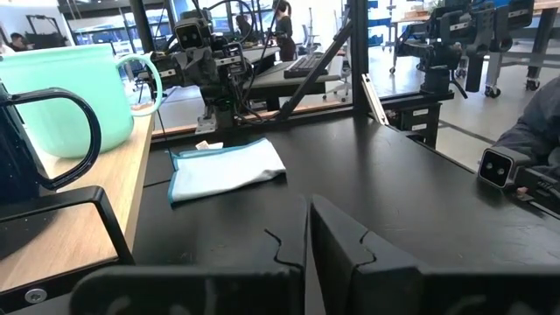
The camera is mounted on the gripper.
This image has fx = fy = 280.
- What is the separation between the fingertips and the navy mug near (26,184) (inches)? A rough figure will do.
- 6 in
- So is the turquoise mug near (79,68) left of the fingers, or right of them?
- left
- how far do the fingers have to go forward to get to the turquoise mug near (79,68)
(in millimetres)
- 143 mm
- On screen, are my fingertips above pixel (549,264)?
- yes
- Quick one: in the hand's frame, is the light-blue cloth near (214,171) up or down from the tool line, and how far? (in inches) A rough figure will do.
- 5 in down
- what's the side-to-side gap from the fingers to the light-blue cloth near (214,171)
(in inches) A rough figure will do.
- 5 in to the left
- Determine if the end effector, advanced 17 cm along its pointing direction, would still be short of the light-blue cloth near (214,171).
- yes
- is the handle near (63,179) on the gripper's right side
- no
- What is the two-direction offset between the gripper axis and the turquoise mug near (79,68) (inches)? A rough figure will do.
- 7 in to the left and 2 in up
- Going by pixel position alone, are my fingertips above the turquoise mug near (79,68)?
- no
